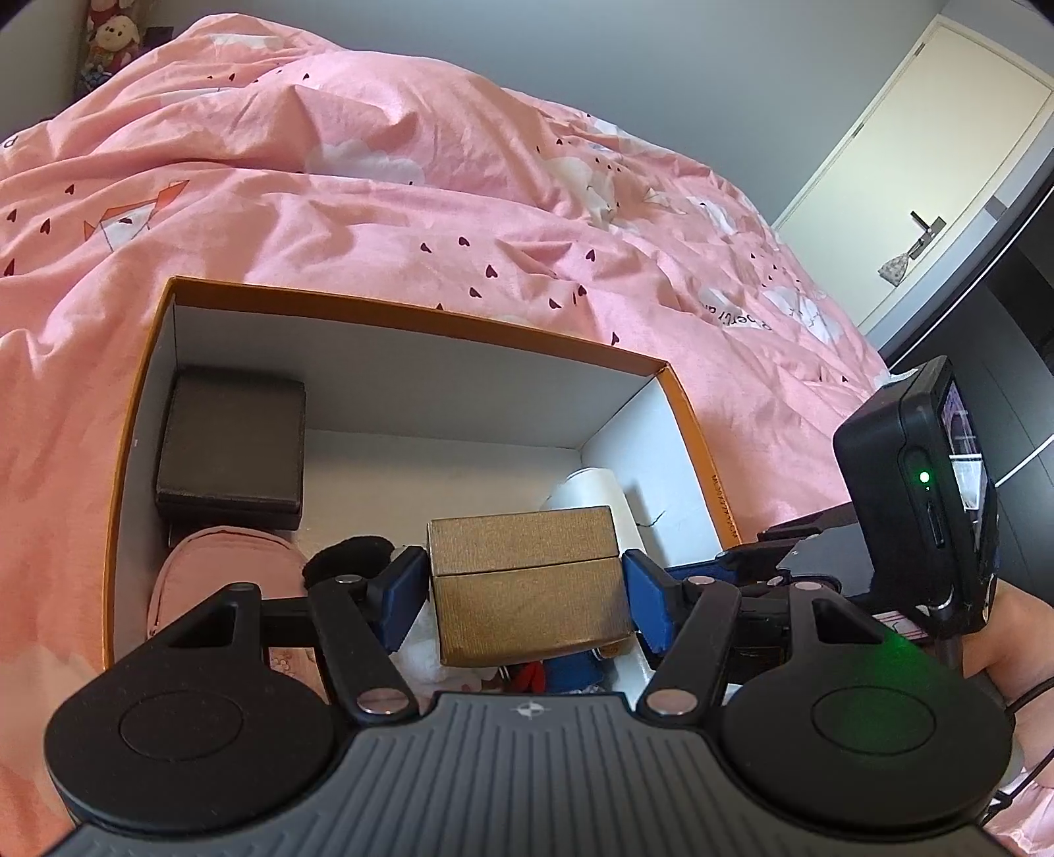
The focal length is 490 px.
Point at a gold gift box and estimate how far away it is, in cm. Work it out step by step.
Pixel: (525, 587)
Opposite edges: (434, 596), (622, 575)
Size in the image = √((622 - 434)² + (596 - 575)²) = 189 px
True size ≈ 5.4 cm
Depth = focal length × true size / size in the image = 490 × 5.4 / 189 = 14.0 cm
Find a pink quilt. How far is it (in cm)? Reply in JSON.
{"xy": [254, 149], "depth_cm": 39.0}
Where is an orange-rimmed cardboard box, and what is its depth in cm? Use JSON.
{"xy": [437, 414], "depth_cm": 30.5}
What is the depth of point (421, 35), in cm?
128.8
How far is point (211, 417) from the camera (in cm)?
20.2
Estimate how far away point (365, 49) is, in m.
1.286
